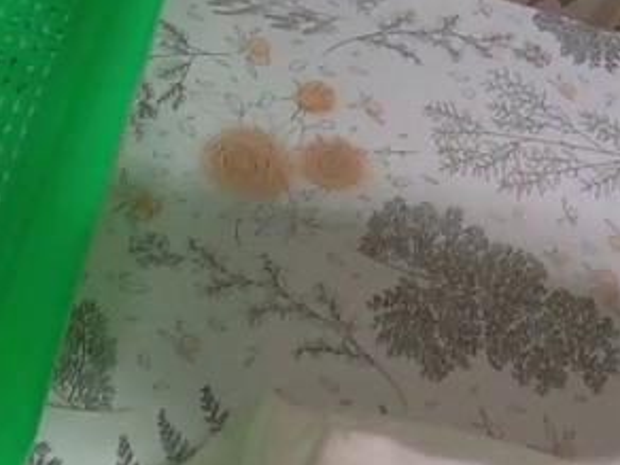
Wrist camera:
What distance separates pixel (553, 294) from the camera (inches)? ~15.2 in
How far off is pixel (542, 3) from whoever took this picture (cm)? ~51.4 cm
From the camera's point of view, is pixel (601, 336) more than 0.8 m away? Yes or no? No
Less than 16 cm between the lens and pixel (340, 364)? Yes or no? No
